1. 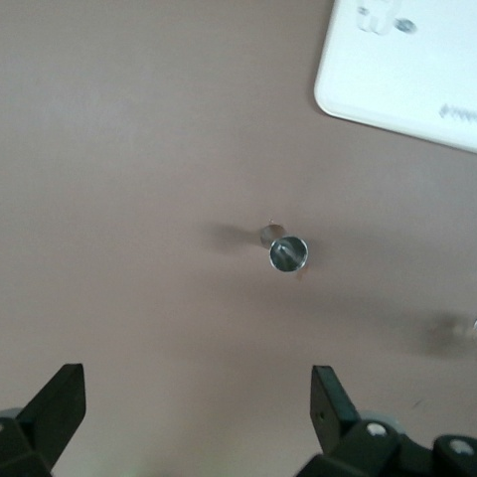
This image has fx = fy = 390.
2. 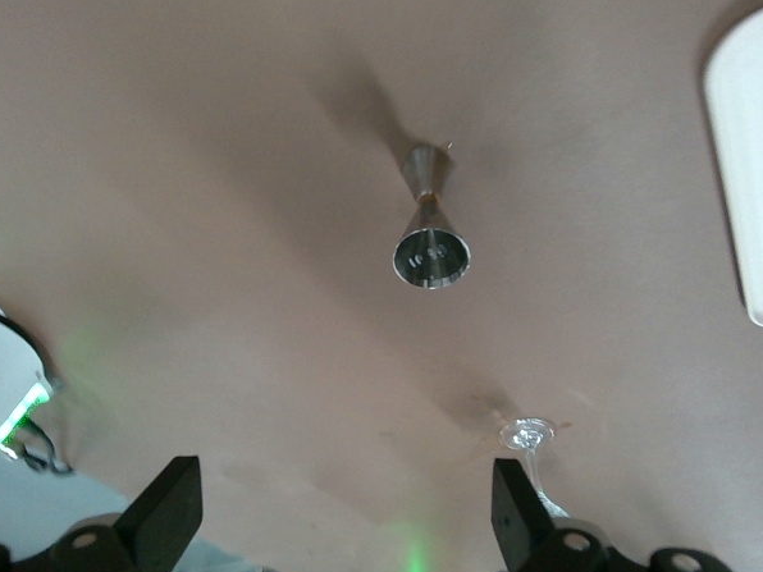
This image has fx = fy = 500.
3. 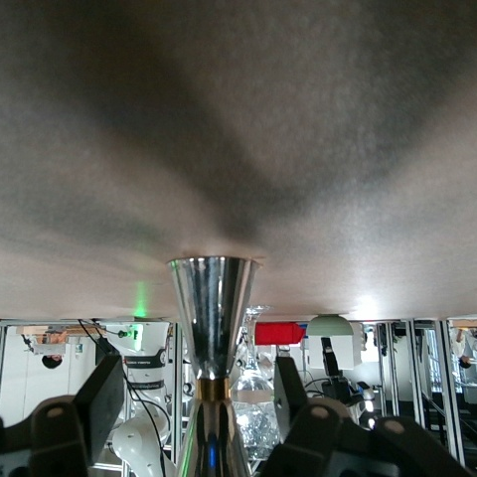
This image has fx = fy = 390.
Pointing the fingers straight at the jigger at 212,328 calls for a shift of 0.7 cm to the right and 2.8 cm up.
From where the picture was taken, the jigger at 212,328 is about 15.6 cm away.
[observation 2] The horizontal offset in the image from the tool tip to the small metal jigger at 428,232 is 4.0 cm to the right.
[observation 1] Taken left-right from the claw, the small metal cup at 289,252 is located 9.4 cm to the right.
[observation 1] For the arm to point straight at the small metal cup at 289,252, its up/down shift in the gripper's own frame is 2.2 cm up.
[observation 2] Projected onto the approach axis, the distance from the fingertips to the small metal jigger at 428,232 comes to 14.2 cm.
